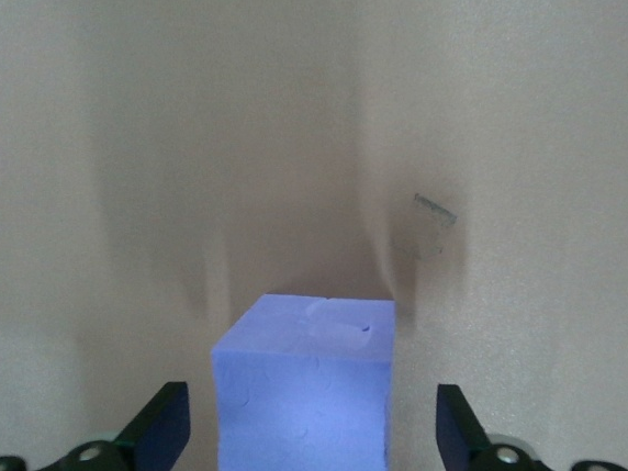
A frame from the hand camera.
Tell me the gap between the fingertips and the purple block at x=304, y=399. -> Approx. 3.3 centimetres
